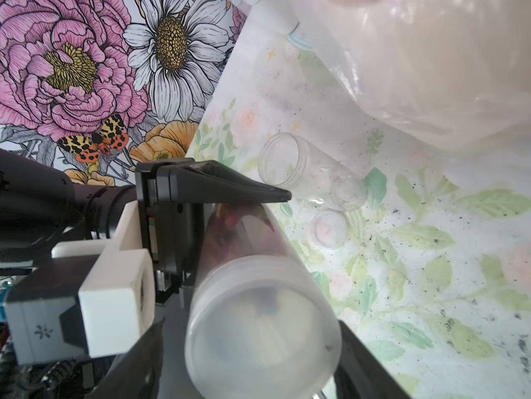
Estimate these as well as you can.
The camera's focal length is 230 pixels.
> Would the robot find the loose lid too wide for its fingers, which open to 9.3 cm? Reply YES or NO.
NO
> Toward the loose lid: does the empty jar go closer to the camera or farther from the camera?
farther
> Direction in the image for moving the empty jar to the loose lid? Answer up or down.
down
